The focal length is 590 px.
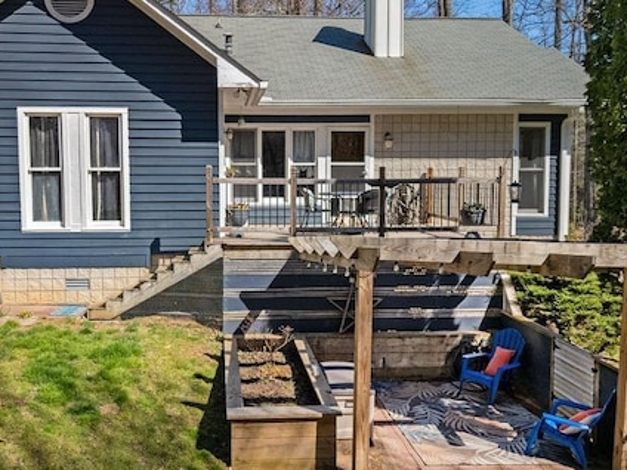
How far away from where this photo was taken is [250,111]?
1119cm

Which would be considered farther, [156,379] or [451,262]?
[156,379]

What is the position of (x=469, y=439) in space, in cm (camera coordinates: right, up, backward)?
(164, -217, -641)

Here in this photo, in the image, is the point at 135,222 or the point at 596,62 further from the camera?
the point at 135,222

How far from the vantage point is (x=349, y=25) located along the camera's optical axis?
14.4 m

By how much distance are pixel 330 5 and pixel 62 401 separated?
19.4 metres

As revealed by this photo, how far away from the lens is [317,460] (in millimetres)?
5367

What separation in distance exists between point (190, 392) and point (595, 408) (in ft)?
14.0

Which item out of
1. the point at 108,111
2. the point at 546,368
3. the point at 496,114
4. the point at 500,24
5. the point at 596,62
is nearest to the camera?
the point at 596,62

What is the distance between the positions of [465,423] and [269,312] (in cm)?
313

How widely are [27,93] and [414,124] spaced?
23.3 feet

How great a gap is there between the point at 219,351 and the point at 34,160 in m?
4.35

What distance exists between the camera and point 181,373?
6916 millimetres

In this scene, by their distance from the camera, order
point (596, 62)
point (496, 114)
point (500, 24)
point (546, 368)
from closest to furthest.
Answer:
point (596, 62) → point (546, 368) → point (496, 114) → point (500, 24)

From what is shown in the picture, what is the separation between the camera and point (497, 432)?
6643 mm

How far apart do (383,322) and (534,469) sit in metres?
3.45

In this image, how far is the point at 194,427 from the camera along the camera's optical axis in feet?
18.8

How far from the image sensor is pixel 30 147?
9.03 metres

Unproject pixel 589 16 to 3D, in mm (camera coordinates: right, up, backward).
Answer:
(2890, 2299, -6344)

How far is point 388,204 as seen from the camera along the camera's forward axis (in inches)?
409

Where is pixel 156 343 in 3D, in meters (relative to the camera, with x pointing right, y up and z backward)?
(-2.10, -1.44, -7.71)

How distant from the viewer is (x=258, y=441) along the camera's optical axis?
5236 millimetres

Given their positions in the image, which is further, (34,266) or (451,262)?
(34,266)
